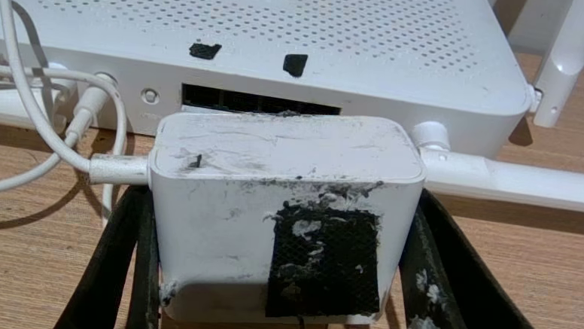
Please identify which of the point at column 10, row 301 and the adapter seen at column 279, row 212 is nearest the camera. the adapter seen at column 279, row 212
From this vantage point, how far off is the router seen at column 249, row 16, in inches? around 7.3 in
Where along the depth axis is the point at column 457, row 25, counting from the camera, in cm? around 20.6 cm
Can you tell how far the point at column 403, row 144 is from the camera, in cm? around 11.6 cm
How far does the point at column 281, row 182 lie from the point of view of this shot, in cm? around 10.0 cm
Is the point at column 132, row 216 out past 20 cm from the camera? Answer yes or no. no
